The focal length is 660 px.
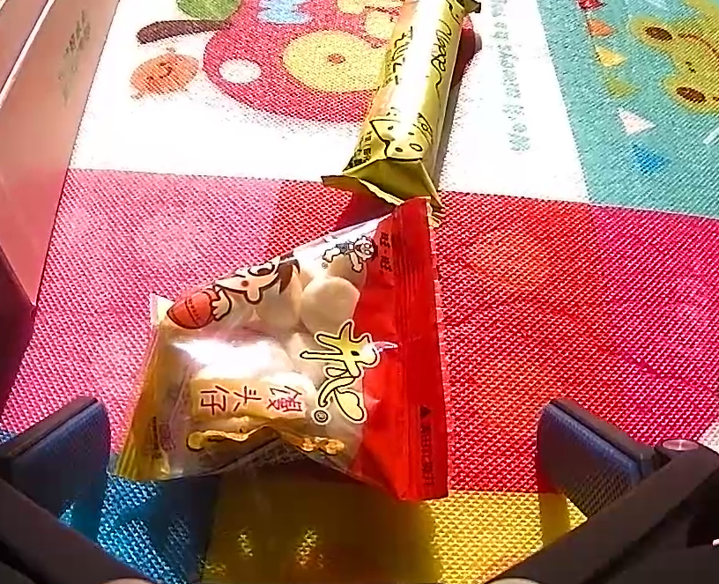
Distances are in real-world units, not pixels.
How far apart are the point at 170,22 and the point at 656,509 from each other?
26.7cm

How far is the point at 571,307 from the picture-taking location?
178mm

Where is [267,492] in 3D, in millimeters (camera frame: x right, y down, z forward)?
(-21, 46, 145)

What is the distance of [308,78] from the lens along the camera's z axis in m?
0.239

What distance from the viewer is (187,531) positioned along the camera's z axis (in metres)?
0.138

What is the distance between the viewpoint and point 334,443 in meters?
0.117

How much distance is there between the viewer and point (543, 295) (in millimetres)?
180

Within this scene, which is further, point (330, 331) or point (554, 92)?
point (554, 92)

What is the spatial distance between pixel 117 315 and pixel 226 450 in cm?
7.3

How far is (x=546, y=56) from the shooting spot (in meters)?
0.254

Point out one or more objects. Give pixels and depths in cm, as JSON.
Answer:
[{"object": "red-and-yellow snack bag", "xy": [303, 365], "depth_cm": 12.5}, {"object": "colourful cartoon mat", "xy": [664, 269], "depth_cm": 18.7}]

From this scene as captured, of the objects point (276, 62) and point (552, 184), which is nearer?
point (552, 184)

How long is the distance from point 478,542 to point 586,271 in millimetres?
87

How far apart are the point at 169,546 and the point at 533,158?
164 mm

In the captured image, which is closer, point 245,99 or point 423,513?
point 423,513

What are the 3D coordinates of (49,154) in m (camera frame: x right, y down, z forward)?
(-0.097, -0.042, 0.187)

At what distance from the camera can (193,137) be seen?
0.712ft

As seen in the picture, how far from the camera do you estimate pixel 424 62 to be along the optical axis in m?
0.214
